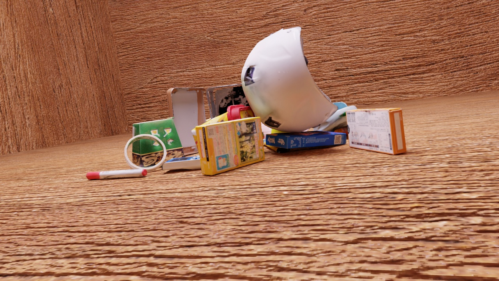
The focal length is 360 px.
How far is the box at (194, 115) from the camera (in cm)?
99.5
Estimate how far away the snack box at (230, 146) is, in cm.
65.9
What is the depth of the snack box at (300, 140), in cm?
77.8
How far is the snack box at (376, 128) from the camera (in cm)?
65.2
